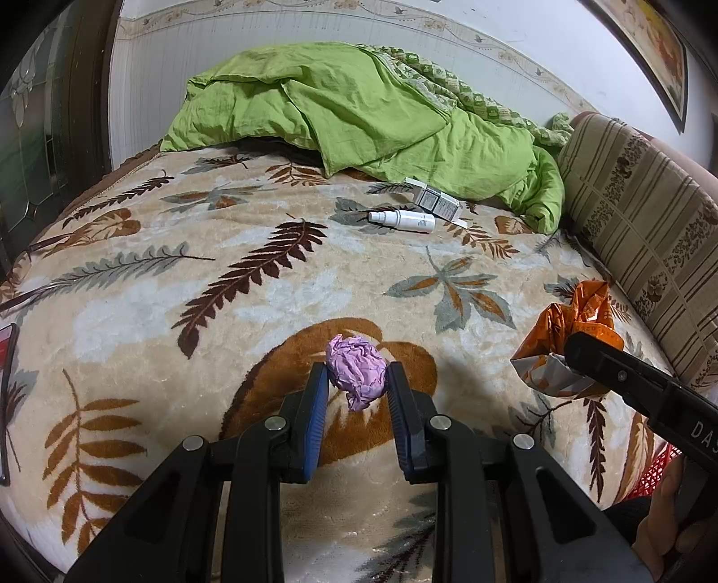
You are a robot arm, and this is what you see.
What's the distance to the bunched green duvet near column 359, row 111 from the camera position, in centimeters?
Estimated at 46.0 centimeters.
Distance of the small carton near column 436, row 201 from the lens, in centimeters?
The depth is 45.3 centimeters.
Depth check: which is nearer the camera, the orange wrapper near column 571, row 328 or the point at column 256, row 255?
The orange wrapper near column 571, row 328 is the nearer one.
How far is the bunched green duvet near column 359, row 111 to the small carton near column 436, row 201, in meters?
~0.243 meters
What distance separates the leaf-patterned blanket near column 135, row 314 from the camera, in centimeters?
The depth is 17.6 centimeters.
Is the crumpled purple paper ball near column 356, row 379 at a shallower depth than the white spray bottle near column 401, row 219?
yes
